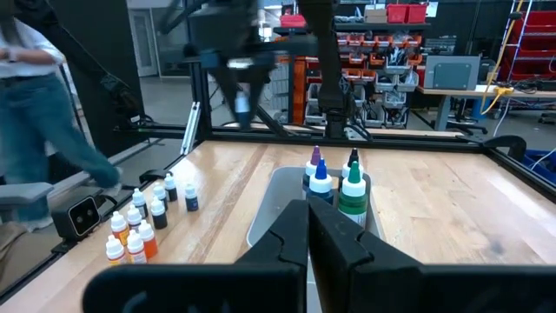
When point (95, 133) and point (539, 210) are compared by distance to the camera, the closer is point (539, 210).
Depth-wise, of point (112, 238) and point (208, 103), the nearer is point (112, 238).
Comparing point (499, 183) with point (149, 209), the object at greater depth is point (499, 183).
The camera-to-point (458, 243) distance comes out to 38.2cm.
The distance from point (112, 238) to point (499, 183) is 66.2cm.
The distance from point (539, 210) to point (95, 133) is 288.7cm.
